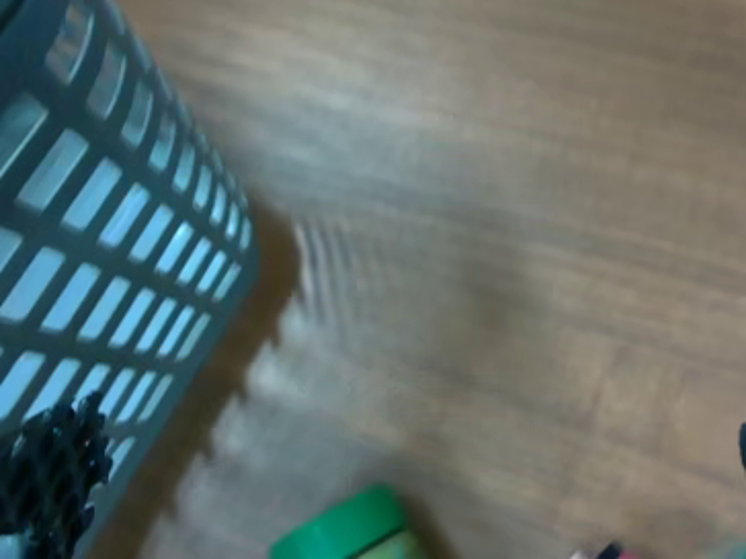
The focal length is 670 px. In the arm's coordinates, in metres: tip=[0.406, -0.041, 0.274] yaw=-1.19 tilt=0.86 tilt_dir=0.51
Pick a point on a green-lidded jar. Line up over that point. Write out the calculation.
Green-lidded jar: pixel (355, 543)
Spot straight below the gripper: (495, 474)
Error right in the picture ≈ -0.060 m
Error up in the picture ≈ -0.031 m
Picture right, in the arm's axes = (cos(yaw), sin(yaw)) = (cos(-1.19), sin(-1.19)) = (0.372, -0.928)
Picture up, in the arm's axes = (-sin(yaw), cos(yaw)) = (0.928, 0.372)
Move = error right × picture right + error up × picture up = -0.060 × (0.372, -0.928) + (-0.031) × (0.928, 0.372) = (-0.051, 0.044) m
Goal = tip + move = (0.406, -0.041) + (-0.051, 0.044) = (0.355, 0.003) m
Distance to move = √((-0.051)² + 0.044²) = 0.067 m
Lined up before the move (within 0.02 m)? 0.067 ≥ 0.02, so no
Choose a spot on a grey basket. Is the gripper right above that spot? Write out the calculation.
Grey basket: pixel (9, 256)
Spot straight below the gripper: (495, 474)
Error right in the picture ≈ -0.141 m
Error up in the picture ≈ 0.059 m
Picture right, in the arm's axes = (cos(yaw), sin(yaw)) = (cos(-1.19), sin(-1.19)) = (0.372, -0.928)
Picture up, in the arm's axes = (-sin(yaw), cos(yaw)) = (0.928, 0.372)
Move = error right × picture right + error up × picture up = -0.141 × (0.372, -0.928) + 0.059 × (0.928, 0.372) = (0.002, 0.153) m
Goal = tip + move = (0.406, -0.041) + (0.002, 0.153) = (0.408, 0.112) m
Distance to move = √(0.002² + 0.153²) = 0.153 m
Lined up (within 0.02 m)? 0.153 ≥ 0.02, so no
